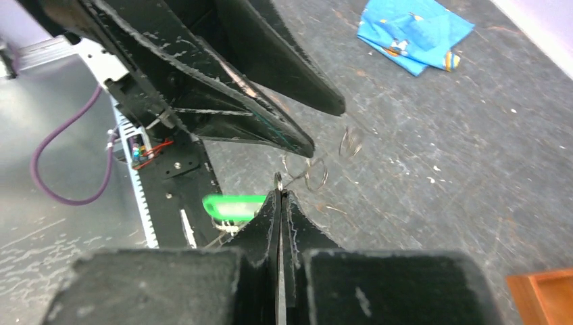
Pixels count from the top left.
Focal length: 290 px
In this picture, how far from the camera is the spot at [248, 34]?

About 155mm

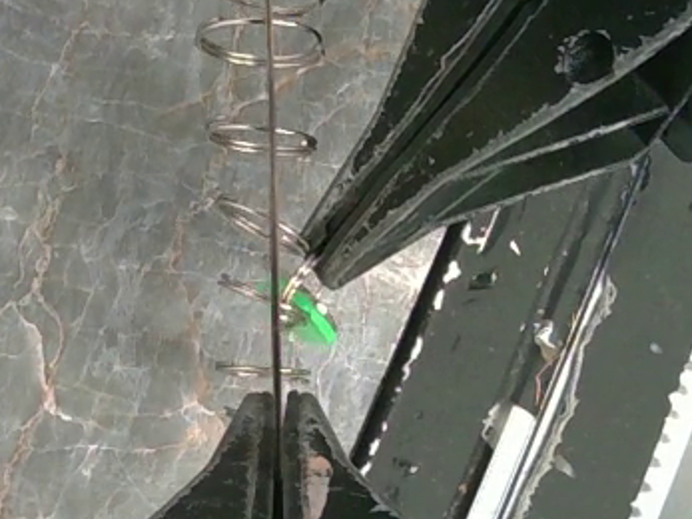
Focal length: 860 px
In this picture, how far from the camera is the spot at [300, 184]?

About 328mm

